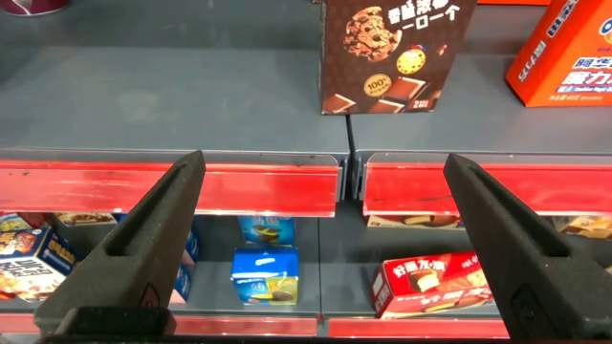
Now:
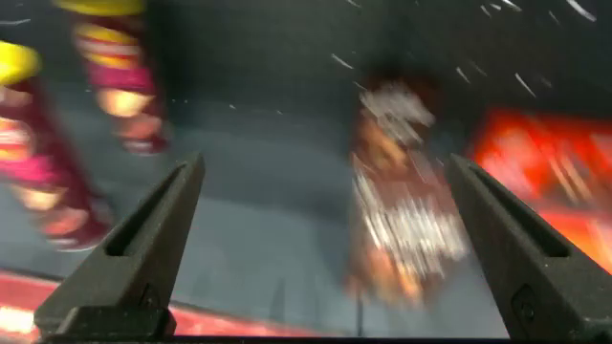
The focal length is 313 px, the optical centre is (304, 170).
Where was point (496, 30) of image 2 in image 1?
out of view
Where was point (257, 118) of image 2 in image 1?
out of view
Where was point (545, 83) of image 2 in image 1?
out of view
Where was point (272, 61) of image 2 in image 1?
out of view
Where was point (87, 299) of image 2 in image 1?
on the gripper
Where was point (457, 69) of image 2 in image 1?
out of view
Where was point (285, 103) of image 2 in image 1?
out of view
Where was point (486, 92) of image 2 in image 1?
out of view
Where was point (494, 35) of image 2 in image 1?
out of view
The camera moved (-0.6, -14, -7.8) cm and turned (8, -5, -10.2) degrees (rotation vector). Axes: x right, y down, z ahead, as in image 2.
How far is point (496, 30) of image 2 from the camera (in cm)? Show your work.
Match in image 1: out of view, so can't triangulate
Depth by eye ~ 37.0 cm
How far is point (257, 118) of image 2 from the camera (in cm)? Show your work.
Match in image 1: out of view, so can't triangulate
Depth by eye ~ 51.6 cm
